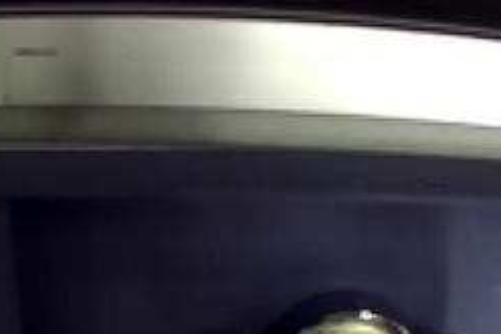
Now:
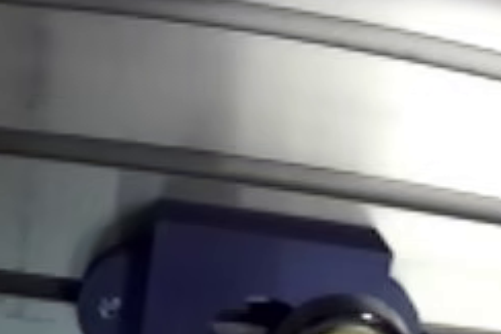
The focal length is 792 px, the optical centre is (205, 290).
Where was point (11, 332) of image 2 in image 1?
out of view
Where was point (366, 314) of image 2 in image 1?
moved
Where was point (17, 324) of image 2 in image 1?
out of view
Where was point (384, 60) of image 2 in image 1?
out of view
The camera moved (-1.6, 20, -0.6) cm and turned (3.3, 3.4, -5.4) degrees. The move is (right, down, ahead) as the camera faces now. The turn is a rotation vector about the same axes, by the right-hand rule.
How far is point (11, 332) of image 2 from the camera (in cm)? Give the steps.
Match in image 1: out of view, so can't triangulate
Depth by eye ≈ 27.6 cm
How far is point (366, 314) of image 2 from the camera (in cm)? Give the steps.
Match in image 1: it moved, so can't triangulate
Depth by eye ≈ 17.5 cm
